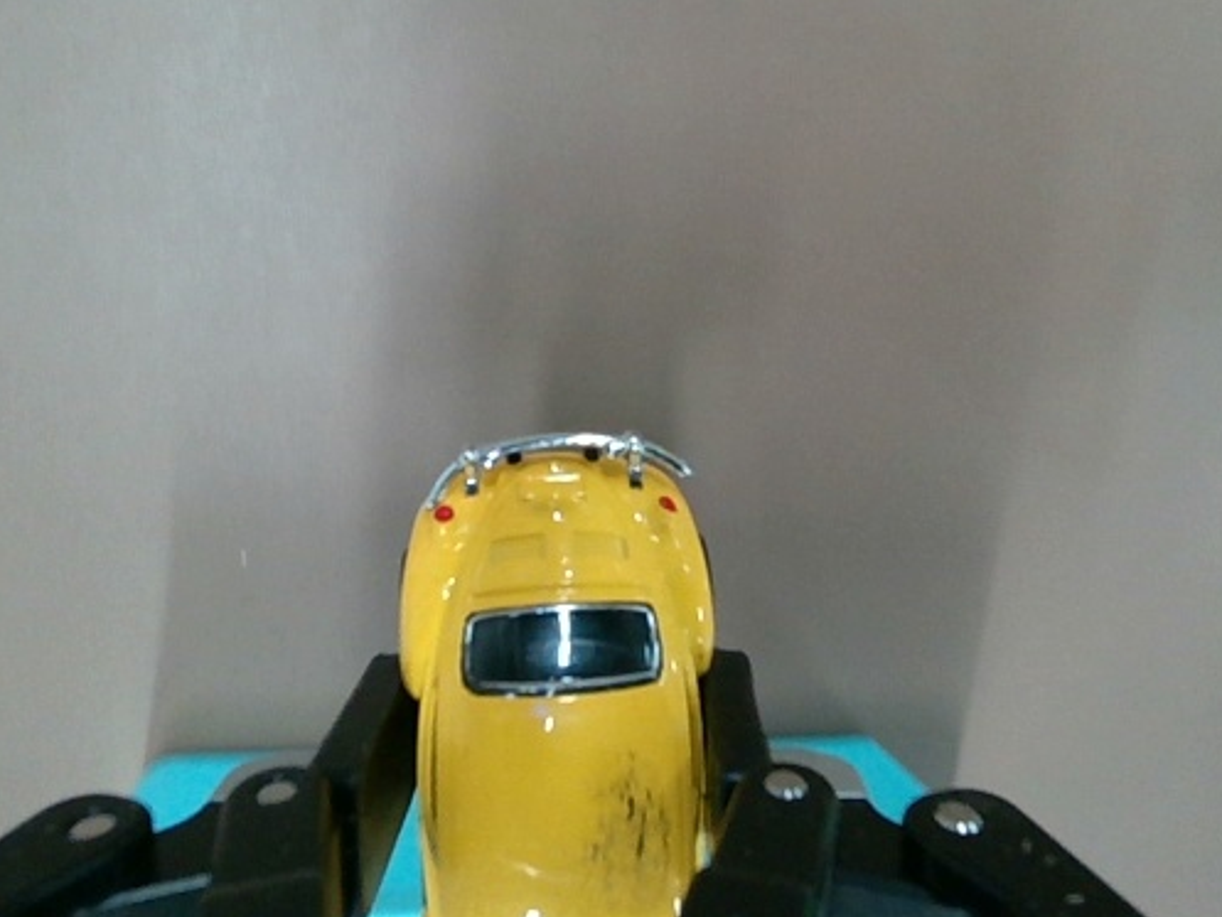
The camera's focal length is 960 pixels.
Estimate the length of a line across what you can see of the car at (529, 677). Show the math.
Actual size ≈ 4.1 cm
Opposite edges: (404, 677), (699, 677)
Apparent size = 699 - 404 = 295 px
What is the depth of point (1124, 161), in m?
0.39
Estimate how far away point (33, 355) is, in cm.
31.5
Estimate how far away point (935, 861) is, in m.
0.10
